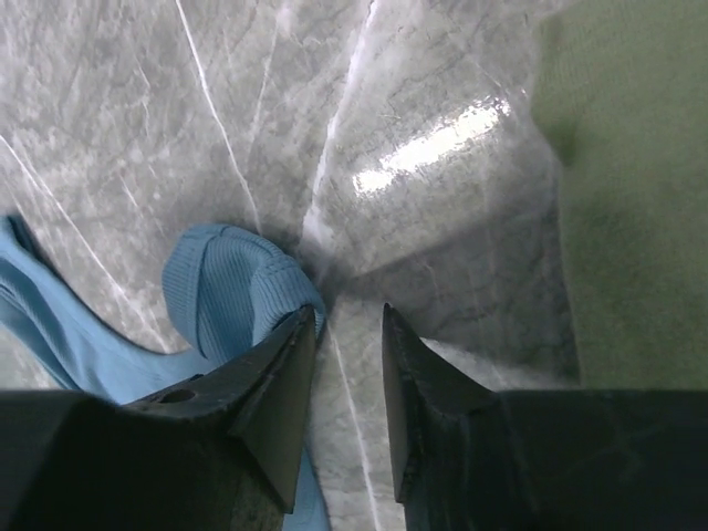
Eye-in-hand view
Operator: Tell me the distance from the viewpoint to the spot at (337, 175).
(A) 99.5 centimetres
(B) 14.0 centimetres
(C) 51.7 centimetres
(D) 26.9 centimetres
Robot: (B) 14.0 centimetres
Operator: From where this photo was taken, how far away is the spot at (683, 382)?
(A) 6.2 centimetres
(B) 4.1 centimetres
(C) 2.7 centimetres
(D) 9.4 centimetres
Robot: (A) 6.2 centimetres
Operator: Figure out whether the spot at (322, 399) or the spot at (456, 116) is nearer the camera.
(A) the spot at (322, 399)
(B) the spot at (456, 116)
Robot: (B) the spot at (456, 116)
